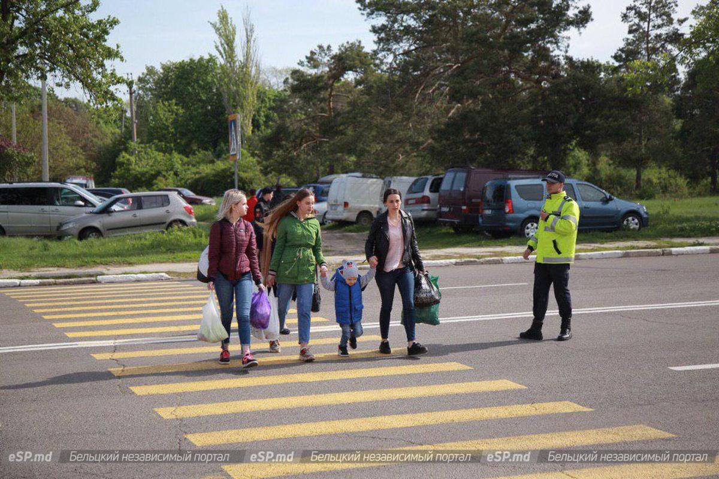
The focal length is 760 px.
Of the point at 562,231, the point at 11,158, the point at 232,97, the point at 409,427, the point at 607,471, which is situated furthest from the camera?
the point at 232,97

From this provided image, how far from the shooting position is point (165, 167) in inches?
2515

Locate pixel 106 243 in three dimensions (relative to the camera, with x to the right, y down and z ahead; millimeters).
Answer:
(-7248, 112, 21828)

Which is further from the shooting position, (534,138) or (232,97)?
(232,97)

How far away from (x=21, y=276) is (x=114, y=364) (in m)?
9.99

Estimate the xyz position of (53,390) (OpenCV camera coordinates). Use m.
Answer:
(-2.76, 1.36, 6.87)

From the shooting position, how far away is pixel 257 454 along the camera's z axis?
17.0ft

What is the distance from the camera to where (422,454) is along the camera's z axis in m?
5.15

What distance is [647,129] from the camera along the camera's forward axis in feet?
110

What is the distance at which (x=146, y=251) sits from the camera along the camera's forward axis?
69.1ft

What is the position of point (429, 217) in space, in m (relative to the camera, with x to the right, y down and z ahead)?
(2.52, -0.80, 27.28)

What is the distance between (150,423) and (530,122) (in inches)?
957

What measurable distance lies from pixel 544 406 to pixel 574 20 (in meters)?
25.6

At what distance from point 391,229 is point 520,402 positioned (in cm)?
266

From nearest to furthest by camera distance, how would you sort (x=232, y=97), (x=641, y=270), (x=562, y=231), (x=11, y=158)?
(x=562, y=231), (x=641, y=270), (x=11, y=158), (x=232, y=97)

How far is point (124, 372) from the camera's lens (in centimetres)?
761

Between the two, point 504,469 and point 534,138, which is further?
point 534,138

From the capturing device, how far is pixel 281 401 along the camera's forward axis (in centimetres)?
654

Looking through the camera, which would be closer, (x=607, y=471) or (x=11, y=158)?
(x=607, y=471)

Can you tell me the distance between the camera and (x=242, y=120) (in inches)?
2820

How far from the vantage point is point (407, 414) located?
20.0ft

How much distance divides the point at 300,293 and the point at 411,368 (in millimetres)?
1448

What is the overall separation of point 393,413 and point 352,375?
1.39 metres
